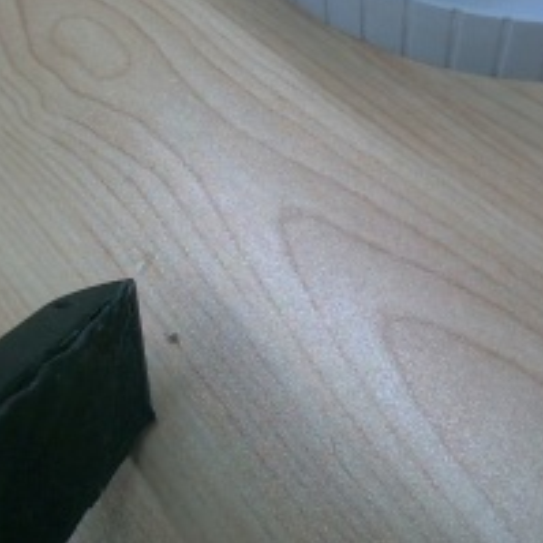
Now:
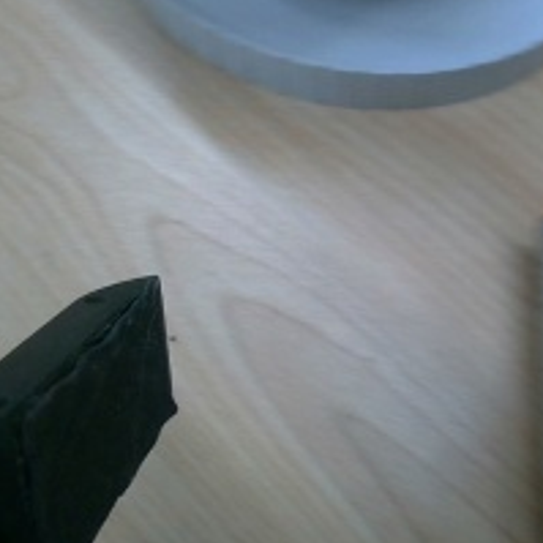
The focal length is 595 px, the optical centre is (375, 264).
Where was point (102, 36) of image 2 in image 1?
[222, 10]
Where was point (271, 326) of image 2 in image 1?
[448, 355]
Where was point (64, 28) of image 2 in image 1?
[178, 3]
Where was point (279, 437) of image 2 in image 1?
[472, 521]
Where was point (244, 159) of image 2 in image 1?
[398, 141]
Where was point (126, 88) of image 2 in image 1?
[250, 63]
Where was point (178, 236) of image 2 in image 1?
[317, 234]
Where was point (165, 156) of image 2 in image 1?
[297, 139]
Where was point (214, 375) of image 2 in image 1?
[371, 423]
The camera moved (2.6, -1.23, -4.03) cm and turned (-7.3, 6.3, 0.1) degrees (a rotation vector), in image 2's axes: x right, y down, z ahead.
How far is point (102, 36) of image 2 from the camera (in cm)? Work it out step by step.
In image 1: (222, 10)
Lens distortion: small
Without the rotation = (222, 10) rotated by (7.3, -6.3, -0.1) degrees = (136, -97)
Shift in y = -97 - 36 = -133 px
Pixels from centre = -97 - 264 = -361 px
Depth = (focal length * move down - pixels from centre * move ahead) / shift = (595 * (-1.23) - (-361) * (-4.03)) / (-133) = (-731.85 - 1454.83) / (-133) = -2186.68 / (-133) = 16.4 cm
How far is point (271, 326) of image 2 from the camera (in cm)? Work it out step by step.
In image 1: (448, 355)
Lens distortion: small
Without the rotation = (448, 355) rotated by (7.3, -6.3, -0.1) degrees = (382, 278)
Shift in x = 382 - 271 = 111 px
Pixels from centre = 382 - 375 = 7 px
Depth = (focal length * move right - pixels from centre * move ahead) / shift = (595 * 2.6 - 7 * (-4.03)) / 111 = (1547 - (-28.21)) / 111 = 1575.21 / 111 = 14.2 cm
